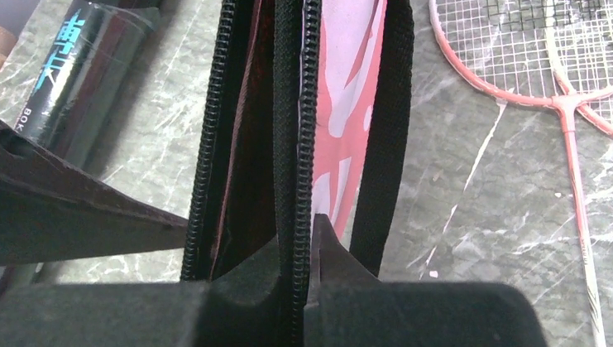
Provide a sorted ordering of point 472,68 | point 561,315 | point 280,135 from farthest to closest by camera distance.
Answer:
point 472,68 > point 561,315 > point 280,135

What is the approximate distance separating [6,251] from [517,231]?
0.321 meters

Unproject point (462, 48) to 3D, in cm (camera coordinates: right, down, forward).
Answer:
(14.2, -11.4, 32.0)

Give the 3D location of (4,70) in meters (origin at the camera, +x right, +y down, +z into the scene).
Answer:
(-0.343, -0.117, 0.422)

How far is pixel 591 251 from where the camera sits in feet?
0.886

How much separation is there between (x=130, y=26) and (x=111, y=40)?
0.022 meters

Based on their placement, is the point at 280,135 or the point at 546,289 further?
the point at 546,289

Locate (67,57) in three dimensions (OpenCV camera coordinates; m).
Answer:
(-0.212, -0.103, 0.327)

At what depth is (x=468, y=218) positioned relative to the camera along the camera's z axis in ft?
0.974

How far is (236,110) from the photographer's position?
0.337ft

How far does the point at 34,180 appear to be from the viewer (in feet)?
0.329

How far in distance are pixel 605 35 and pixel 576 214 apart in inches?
6.34

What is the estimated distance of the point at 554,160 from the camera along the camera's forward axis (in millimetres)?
290

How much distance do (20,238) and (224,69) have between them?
0.086 metres

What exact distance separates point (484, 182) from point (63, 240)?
0.292 metres

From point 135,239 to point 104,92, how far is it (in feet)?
0.869

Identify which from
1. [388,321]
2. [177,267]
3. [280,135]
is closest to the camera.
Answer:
[388,321]

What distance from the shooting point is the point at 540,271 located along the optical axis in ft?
0.917

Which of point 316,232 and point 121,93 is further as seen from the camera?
point 121,93

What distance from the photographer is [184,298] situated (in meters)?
0.033

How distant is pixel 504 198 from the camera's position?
0.963ft

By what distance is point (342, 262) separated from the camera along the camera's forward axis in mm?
91
